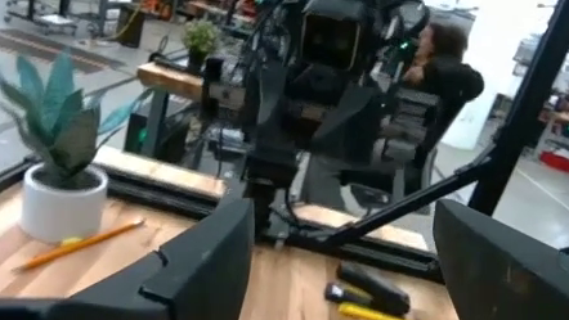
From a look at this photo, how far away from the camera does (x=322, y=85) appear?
1.132 feet

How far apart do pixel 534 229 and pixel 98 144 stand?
389.3cm

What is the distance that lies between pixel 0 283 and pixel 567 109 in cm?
547.6

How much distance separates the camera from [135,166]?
2.754ft

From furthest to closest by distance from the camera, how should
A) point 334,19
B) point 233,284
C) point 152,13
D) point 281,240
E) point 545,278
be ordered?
point 152,13 > point 281,240 > point 334,19 > point 233,284 > point 545,278

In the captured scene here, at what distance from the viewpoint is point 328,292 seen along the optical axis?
2.037ft

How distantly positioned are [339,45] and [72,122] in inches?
14.87

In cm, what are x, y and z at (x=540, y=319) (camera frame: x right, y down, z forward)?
(4.0, 2.5, 6.3)

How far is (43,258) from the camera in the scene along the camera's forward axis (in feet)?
1.775

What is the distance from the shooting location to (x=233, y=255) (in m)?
0.084

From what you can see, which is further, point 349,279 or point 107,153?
point 107,153

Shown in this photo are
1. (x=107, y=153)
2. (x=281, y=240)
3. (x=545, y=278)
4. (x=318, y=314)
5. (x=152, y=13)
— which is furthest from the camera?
(x=152, y=13)

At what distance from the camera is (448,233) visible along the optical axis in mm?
95

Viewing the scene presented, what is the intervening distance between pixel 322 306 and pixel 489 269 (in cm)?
56.3

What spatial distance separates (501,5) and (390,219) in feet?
15.155

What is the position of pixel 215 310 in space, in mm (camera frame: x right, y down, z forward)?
(-12, 26, 74)

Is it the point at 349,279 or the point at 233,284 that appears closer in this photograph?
the point at 233,284

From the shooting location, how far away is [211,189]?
0.823 m

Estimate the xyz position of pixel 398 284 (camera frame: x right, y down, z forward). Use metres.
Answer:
(0.196, 0.214, 0.707)

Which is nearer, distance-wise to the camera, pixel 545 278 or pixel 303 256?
pixel 545 278

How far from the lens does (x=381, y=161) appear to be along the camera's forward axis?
12.81 inches

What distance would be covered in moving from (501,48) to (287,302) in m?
4.785

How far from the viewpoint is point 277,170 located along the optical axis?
2.300 feet
